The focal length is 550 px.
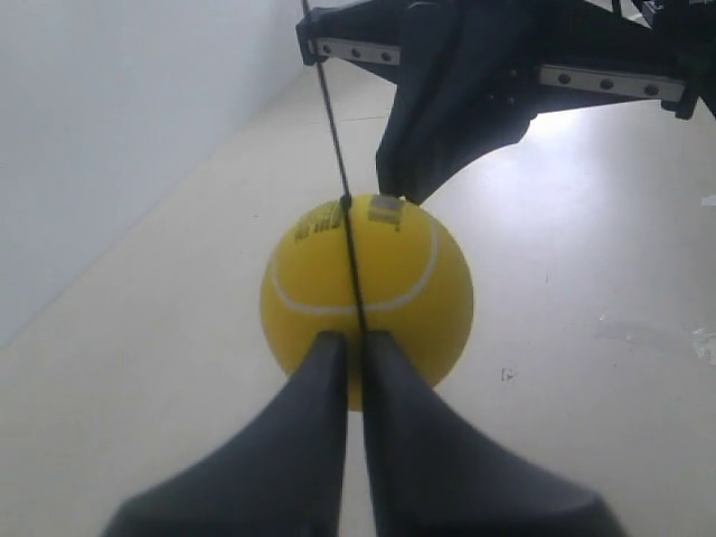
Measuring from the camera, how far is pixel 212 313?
0.512 meters

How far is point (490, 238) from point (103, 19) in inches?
19.36

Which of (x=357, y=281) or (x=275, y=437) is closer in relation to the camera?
(x=275, y=437)

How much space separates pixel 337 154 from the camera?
709mm

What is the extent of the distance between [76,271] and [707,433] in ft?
1.944

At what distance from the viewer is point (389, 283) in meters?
0.124

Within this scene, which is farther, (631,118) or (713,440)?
(631,118)

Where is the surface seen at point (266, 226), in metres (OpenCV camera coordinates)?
(-0.102, -0.020, 0.629)

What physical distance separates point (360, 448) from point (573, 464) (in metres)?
0.269

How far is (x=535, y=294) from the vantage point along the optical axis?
44.7 centimetres

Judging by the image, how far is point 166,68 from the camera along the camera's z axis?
73.1cm

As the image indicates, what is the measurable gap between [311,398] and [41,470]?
410 millimetres

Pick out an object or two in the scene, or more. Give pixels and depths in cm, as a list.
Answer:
- ball (368, 297): 12.3 cm

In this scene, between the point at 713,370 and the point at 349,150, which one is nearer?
the point at 713,370

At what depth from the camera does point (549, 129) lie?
69.3cm

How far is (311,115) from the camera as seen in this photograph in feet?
2.996

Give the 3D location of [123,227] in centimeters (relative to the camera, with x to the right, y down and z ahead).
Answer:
(-28.2, -1.9, 67.4)

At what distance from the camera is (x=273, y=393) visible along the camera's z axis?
41.4 cm
